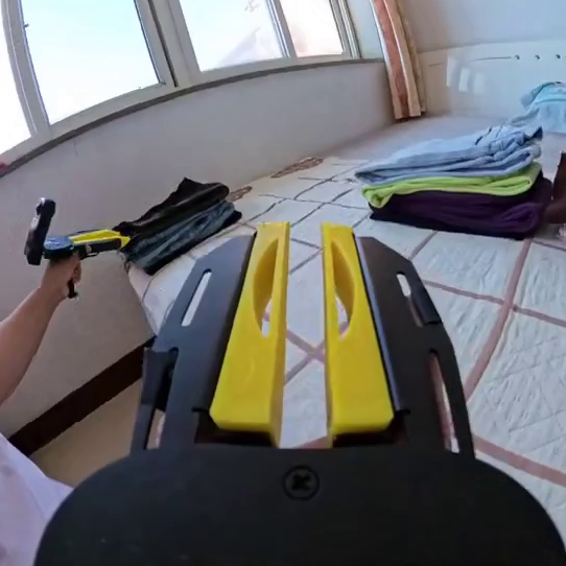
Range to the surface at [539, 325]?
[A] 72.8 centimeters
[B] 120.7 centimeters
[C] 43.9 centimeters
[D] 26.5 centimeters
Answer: [D] 26.5 centimeters
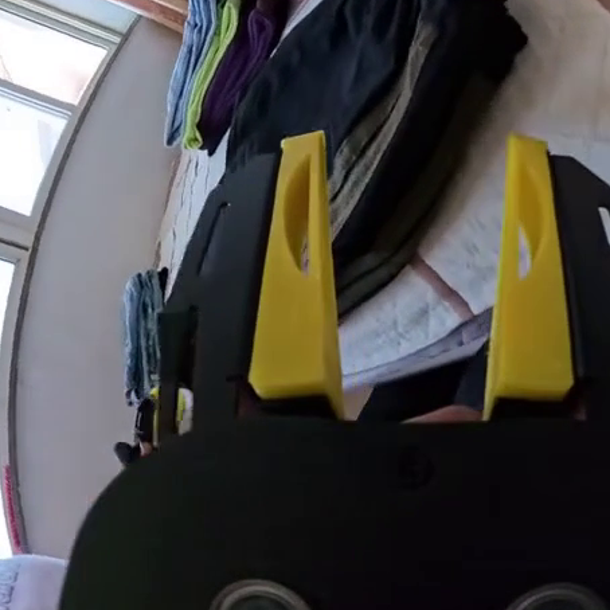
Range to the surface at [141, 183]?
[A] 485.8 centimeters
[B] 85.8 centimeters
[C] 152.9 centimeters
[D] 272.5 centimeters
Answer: [C] 152.9 centimeters
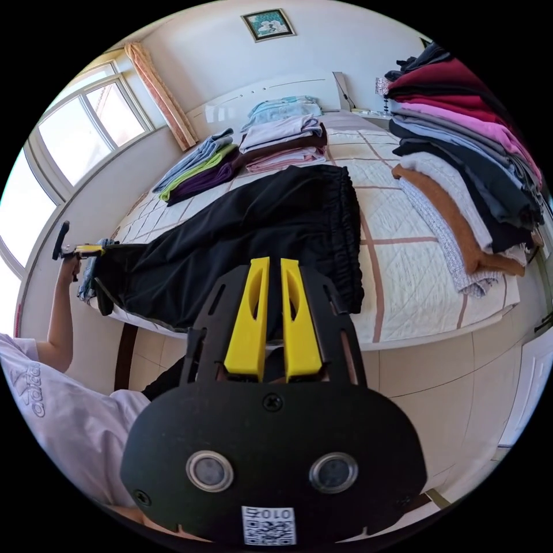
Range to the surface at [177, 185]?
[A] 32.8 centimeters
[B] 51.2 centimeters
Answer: [B] 51.2 centimeters
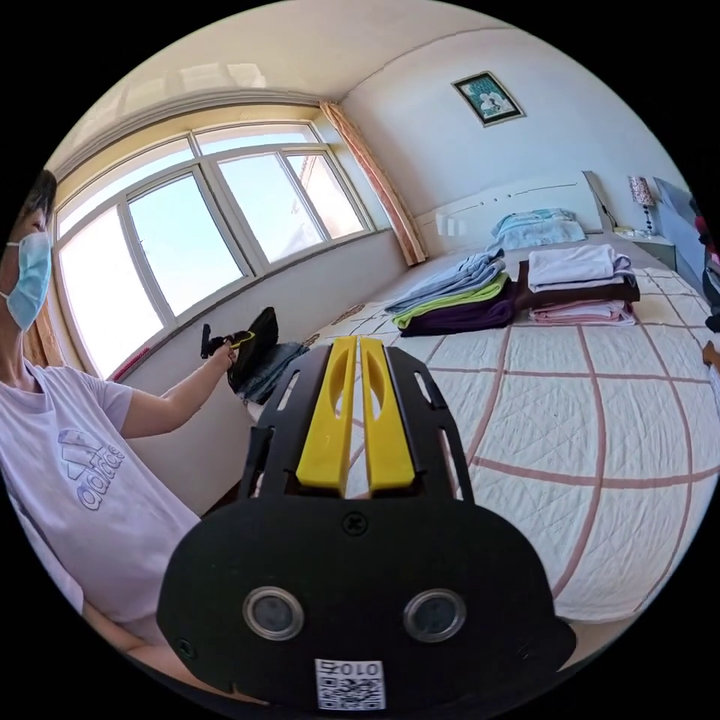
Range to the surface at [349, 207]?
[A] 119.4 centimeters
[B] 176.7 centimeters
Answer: [B] 176.7 centimeters
